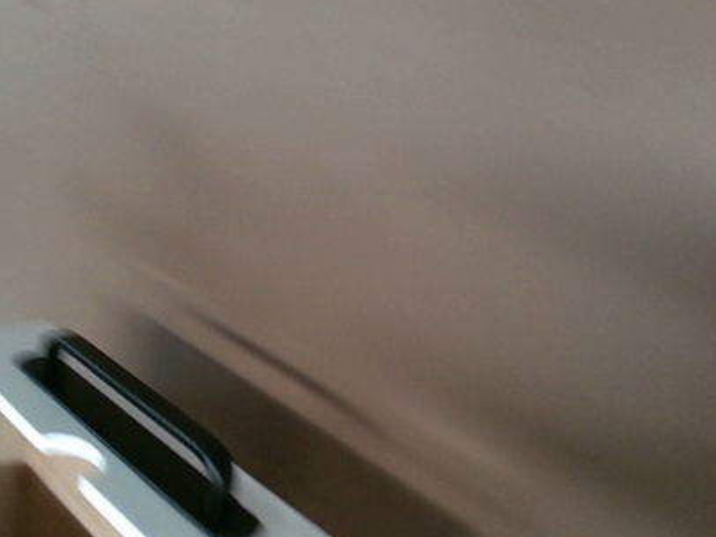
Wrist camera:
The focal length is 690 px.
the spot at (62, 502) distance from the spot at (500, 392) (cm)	31.1
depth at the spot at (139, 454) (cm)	35.1
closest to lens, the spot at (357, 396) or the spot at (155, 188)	spot at (357, 396)
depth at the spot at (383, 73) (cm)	43.4
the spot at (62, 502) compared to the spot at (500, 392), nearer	spot at (500, 392)
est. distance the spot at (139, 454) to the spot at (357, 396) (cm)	15.8
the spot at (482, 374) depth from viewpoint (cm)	40.1
